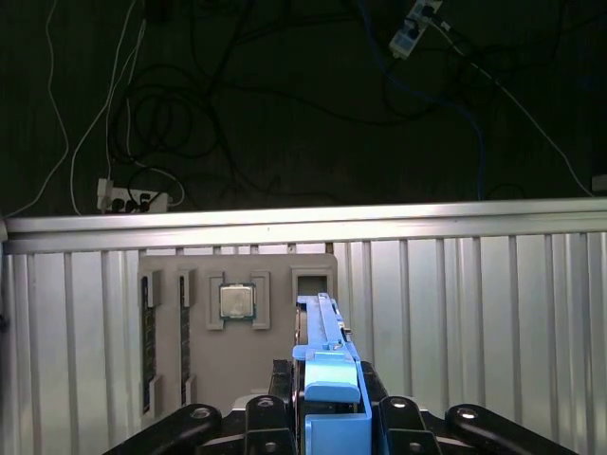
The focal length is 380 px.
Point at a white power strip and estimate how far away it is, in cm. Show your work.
Location: (115, 199)
Endpoints: (97, 195), (168, 200)
Apparent span = sqrt((168 - 97)**2 + (200 - 195)**2) = 71 px
Physical span ~ 22.7 cm
Depth = focal length * physical span / apparent span = 380 * 22.7 / 71 = 121.5 cm
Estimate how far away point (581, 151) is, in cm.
124.7
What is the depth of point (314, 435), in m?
0.11
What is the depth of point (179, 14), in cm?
120.8
